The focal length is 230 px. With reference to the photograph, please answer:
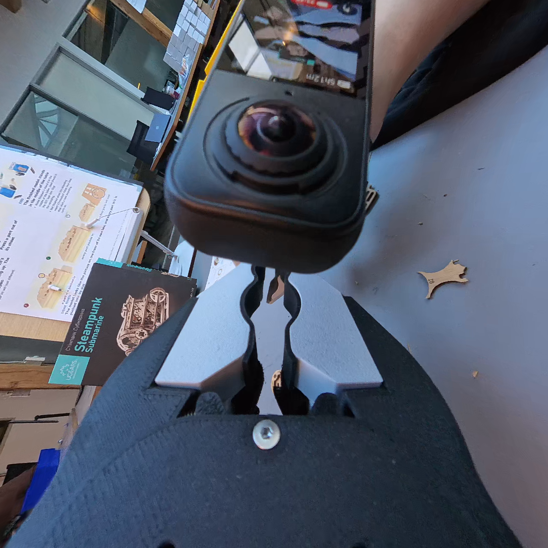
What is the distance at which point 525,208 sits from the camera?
131 millimetres

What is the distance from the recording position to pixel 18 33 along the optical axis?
336.0 cm

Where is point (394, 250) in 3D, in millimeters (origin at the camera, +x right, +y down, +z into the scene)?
(96, -19, 182)

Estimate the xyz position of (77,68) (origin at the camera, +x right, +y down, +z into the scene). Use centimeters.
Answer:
(-327.4, -341.7, 382.5)

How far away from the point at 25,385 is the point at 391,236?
9.422ft

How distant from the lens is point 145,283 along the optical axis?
0.412 metres

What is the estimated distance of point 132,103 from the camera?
4.352 meters

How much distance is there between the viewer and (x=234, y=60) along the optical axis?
0.065 m

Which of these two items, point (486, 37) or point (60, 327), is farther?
point (60, 327)

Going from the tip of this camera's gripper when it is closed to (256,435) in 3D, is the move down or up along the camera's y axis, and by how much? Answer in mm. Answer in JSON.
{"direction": "down", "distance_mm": 50}

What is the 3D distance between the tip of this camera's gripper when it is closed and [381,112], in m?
0.130

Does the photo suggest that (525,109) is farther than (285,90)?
Yes

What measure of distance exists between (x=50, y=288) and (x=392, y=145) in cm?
55.9

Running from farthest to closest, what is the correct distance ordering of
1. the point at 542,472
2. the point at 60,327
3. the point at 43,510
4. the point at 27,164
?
the point at 27,164 > the point at 60,327 > the point at 542,472 > the point at 43,510

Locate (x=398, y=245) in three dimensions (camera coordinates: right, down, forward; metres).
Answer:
(0.098, -0.022, 0.182)

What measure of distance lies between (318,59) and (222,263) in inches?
14.37

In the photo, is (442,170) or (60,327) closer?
(442,170)

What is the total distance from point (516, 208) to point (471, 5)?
155 millimetres

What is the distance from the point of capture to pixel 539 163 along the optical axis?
13.2 cm

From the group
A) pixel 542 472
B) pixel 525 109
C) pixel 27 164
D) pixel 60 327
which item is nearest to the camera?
pixel 542 472

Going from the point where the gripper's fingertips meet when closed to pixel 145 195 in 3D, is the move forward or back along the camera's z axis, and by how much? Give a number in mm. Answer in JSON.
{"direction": "forward", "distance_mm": 350}

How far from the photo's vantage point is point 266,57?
6.6 cm

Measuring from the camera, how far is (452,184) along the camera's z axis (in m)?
0.164

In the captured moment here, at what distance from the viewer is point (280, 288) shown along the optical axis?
8.31 inches

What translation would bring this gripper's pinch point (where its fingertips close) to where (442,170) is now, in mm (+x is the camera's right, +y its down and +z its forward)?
(127, -63, 19)

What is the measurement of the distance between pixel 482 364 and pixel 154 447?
16.0cm

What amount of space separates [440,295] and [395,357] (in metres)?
0.108
